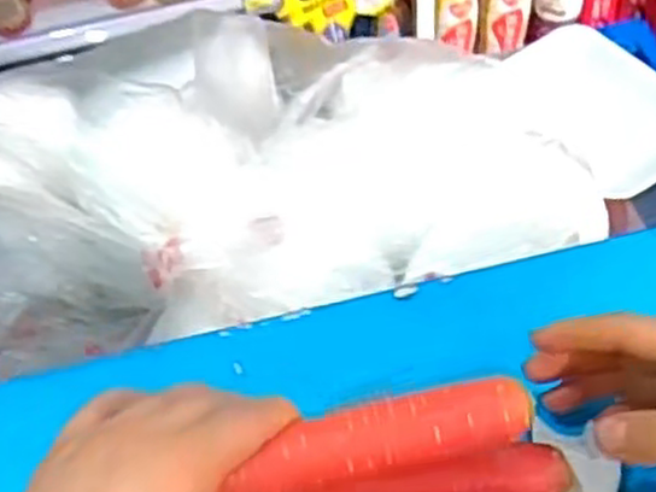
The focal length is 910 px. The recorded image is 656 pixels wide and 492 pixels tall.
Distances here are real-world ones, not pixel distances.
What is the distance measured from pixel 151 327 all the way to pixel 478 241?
0.23 m

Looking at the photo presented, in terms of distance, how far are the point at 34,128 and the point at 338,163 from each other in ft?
0.68

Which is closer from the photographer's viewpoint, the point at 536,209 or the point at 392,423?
the point at 392,423

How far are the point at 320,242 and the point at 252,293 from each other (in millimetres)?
62

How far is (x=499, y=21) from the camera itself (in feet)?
5.29

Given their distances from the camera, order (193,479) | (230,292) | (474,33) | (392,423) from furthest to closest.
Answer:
(474,33), (230,292), (392,423), (193,479)

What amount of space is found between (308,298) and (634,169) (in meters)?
0.31

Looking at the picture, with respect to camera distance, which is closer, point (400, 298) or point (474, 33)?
point (400, 298)

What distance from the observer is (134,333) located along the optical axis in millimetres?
615

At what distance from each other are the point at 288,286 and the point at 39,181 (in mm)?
182

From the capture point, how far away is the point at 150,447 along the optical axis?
335 millimetres

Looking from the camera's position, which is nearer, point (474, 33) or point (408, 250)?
point (408, 250)

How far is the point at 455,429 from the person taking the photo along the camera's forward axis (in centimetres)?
36.3

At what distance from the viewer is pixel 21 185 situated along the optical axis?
1.992 ft

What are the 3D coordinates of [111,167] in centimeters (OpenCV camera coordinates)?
(-14.1, -5.2, 59.2)

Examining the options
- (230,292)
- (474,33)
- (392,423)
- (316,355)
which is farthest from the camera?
(474,33)

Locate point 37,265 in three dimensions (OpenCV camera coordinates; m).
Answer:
(-0.206, 0.014, 0.647)

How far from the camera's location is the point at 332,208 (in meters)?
0.62

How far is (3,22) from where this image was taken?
1.36m

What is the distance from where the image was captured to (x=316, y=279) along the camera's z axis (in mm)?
585

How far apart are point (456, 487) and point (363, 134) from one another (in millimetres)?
319

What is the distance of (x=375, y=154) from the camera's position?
2.105ft

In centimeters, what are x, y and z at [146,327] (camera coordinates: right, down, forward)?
(-12.0, 5.4, 60.5)
